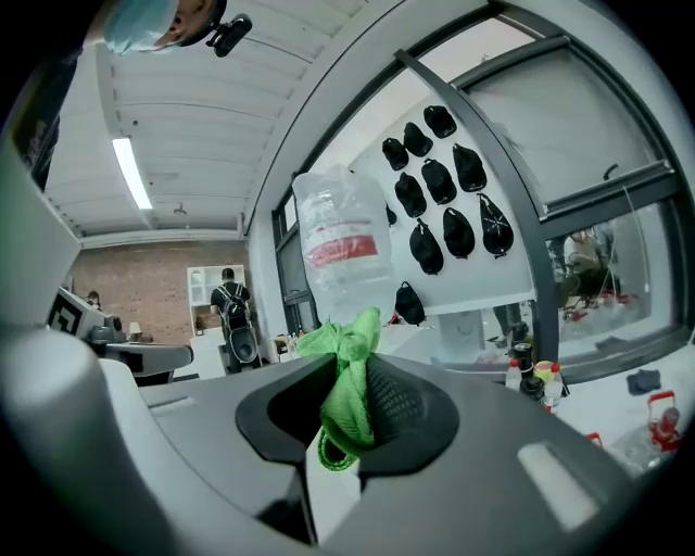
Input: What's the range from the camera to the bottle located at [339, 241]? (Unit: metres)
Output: 0.400
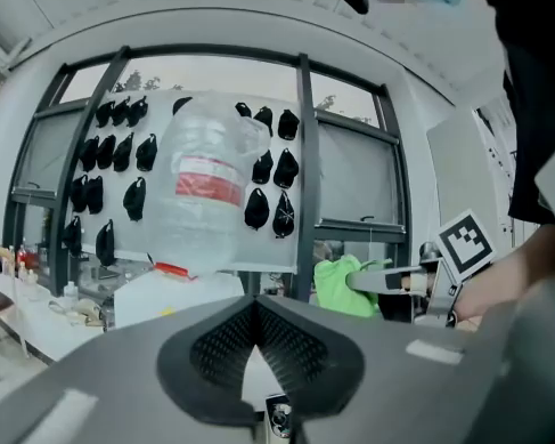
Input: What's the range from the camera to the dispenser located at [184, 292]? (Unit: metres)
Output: 0.333
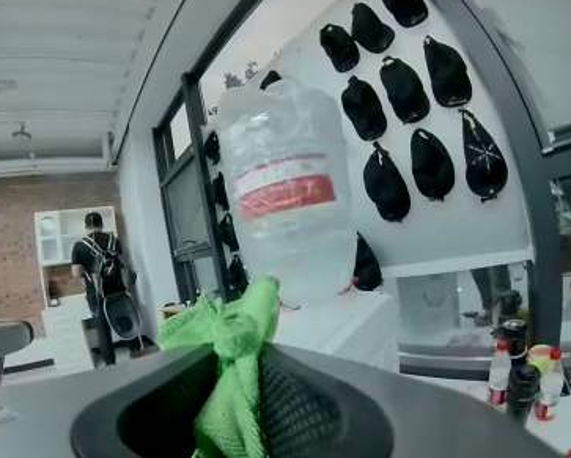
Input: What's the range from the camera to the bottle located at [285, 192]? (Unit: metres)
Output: 0.442
